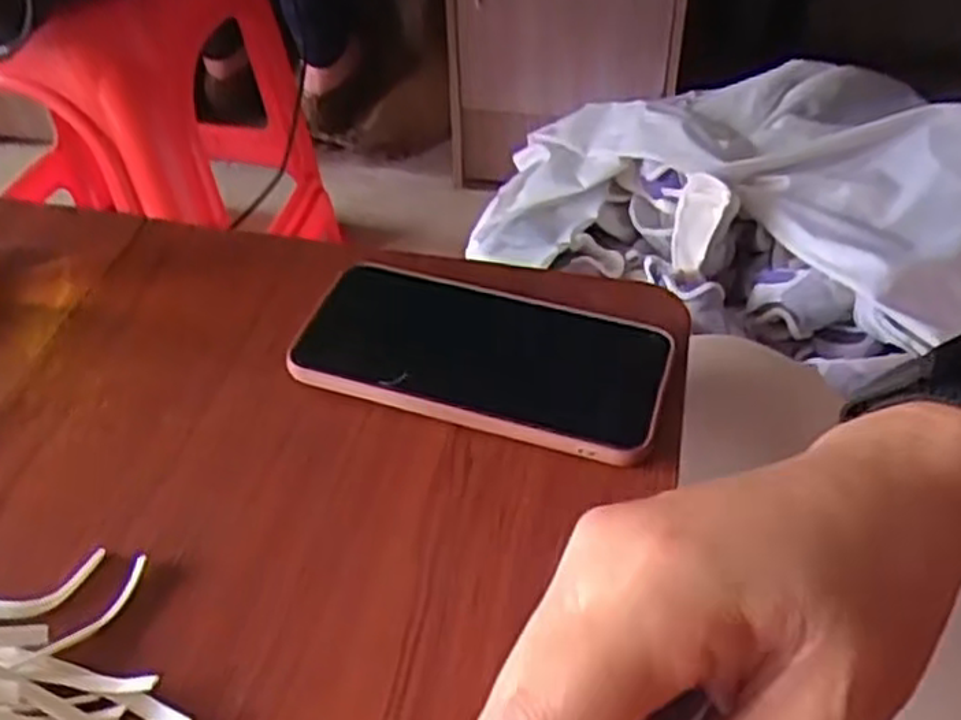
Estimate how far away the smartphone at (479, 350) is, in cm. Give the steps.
Edges: (309, 318), (661, 406)
Physical span across the line of sight ≈ 16.1 cm
Span in the image = √((661 − 309)² + (406 − 318)²) = 363 px
Focal length ≈ 920 px
Distance from the camera = focal length × physical span ÷ span in the image = 920 × 16.1 ÷ 363 = 40.8 cm
